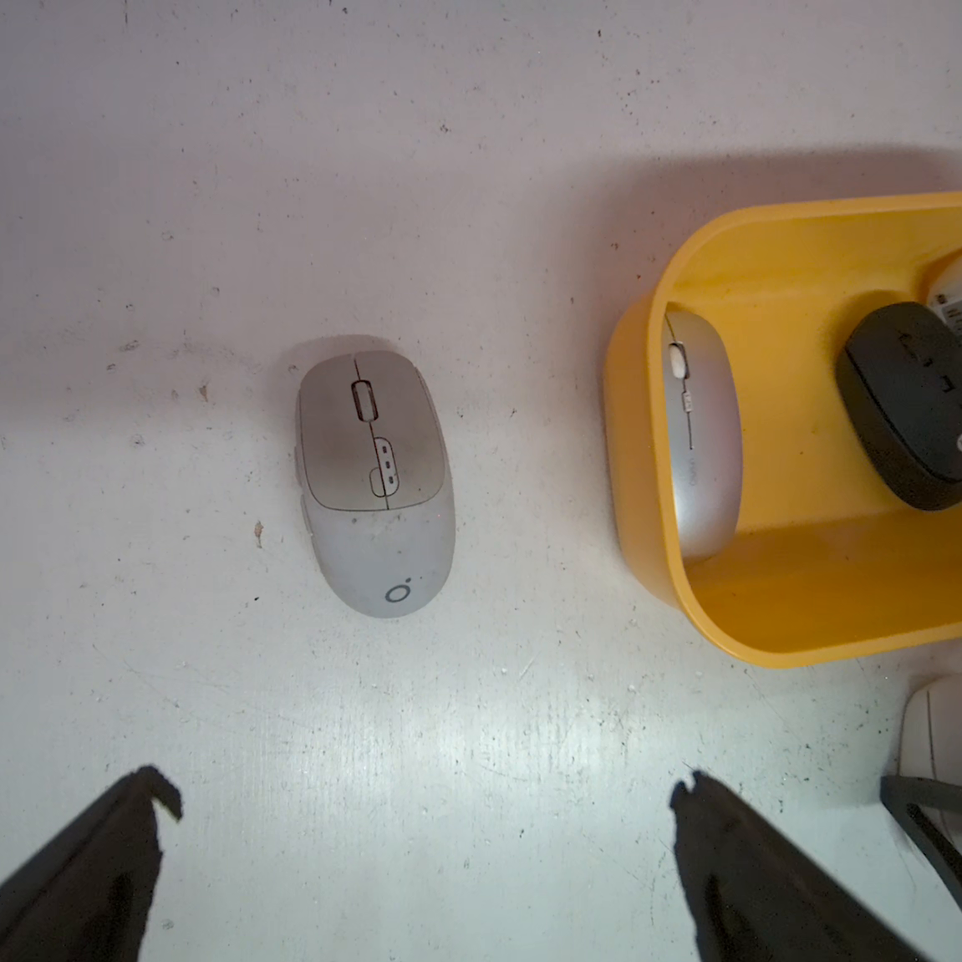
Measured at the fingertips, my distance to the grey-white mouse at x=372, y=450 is 14.6 cm.
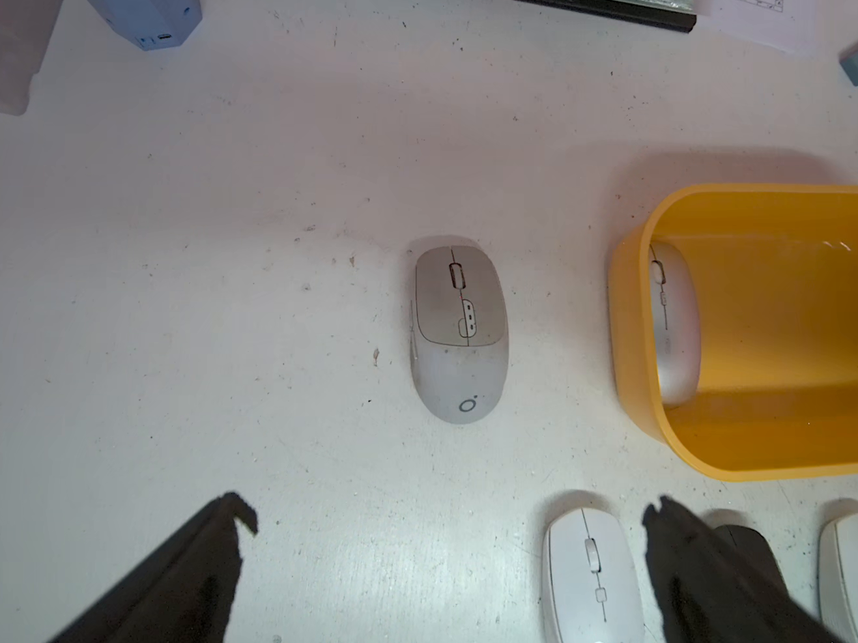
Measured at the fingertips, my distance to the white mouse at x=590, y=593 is 24.8 cm.
